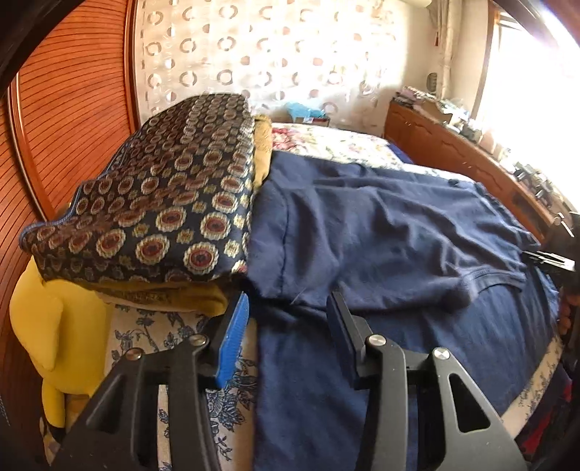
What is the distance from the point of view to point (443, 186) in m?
0.30

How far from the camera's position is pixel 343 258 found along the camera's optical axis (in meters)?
0.17

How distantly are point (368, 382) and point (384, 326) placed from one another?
0.09 m

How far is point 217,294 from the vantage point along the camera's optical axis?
0.386ft

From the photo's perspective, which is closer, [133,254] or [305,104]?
[133,254]

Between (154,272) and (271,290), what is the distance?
67 mm

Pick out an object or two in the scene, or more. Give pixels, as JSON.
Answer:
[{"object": "slatted wooden door", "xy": [72, 108]}]

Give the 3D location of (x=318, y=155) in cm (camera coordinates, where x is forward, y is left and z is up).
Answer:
(94.1, -14.0, 38.0)

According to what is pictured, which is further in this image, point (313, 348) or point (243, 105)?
point (243, 105)

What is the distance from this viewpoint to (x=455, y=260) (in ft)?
0.58

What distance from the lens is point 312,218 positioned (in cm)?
17.2

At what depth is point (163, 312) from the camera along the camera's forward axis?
0.14 m

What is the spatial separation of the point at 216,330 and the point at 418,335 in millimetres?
144

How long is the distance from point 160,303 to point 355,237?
16.0cm

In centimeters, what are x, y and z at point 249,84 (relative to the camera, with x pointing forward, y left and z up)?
(147.7, 31.2, 127.8)

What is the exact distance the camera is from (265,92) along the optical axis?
1.56m

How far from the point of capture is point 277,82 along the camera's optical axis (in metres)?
1.51
